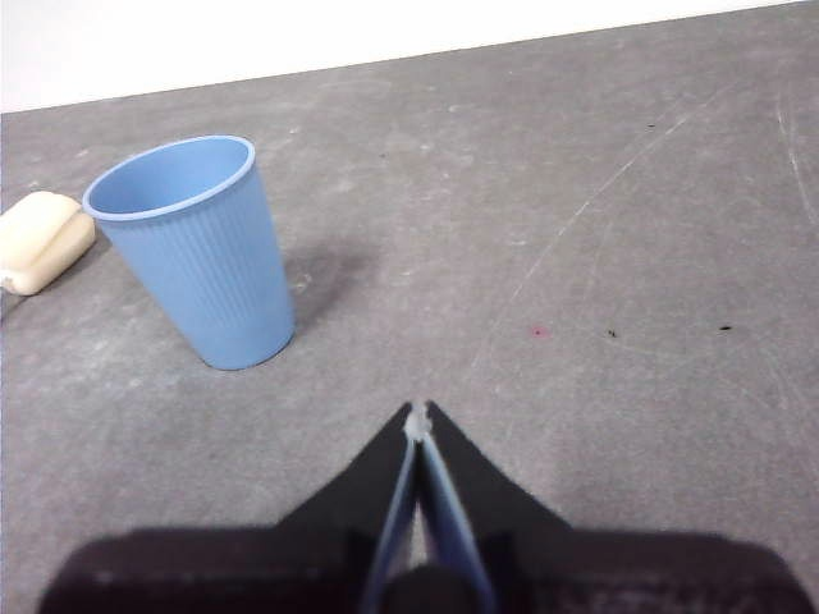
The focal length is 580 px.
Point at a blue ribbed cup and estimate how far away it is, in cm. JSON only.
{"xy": [183, 211], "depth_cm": 24.7}
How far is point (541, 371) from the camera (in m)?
0.28
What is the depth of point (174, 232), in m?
0.25
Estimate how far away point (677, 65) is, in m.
0.54
